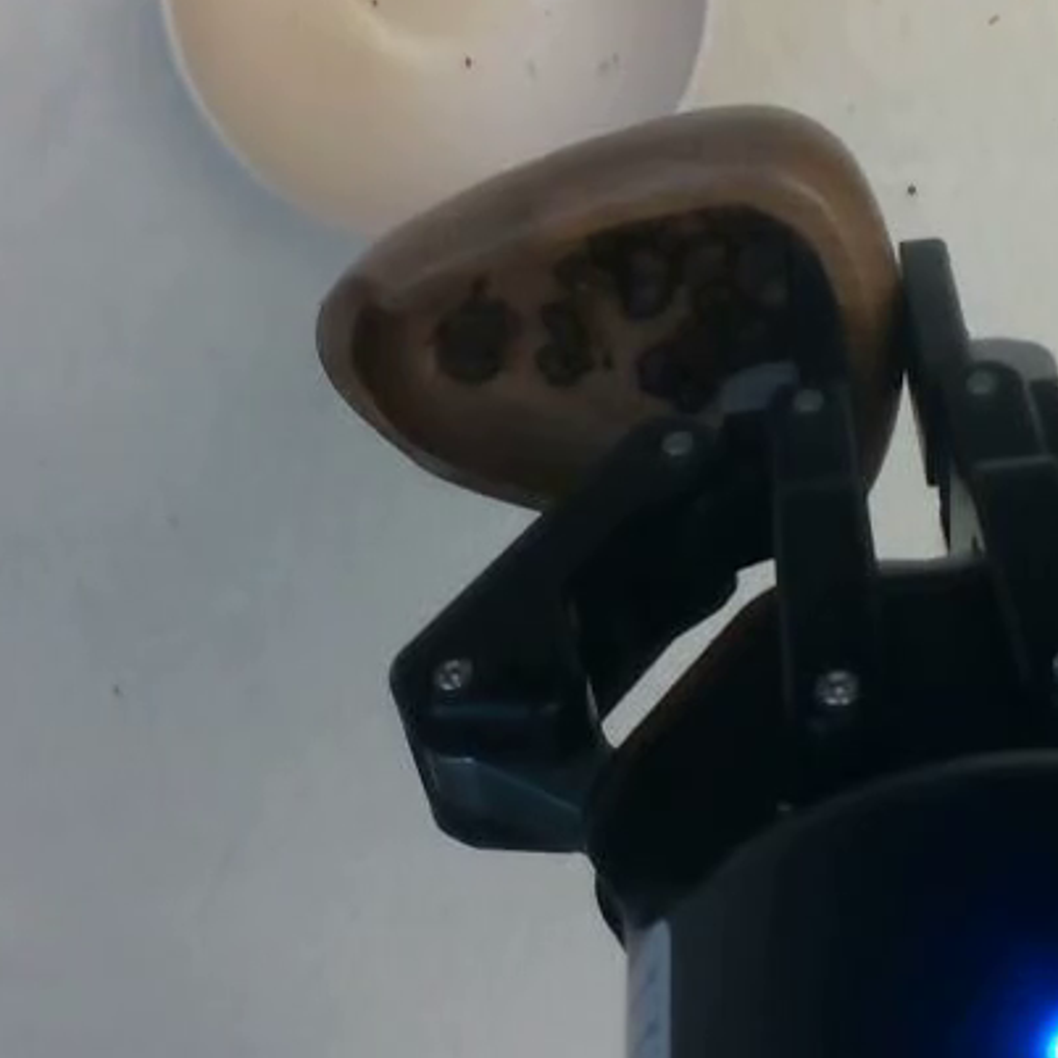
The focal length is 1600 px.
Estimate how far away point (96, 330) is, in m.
0.445
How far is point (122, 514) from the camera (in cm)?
48.1
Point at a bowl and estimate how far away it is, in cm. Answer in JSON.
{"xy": [388, 43], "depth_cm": 40.6}
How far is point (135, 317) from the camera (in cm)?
44.5
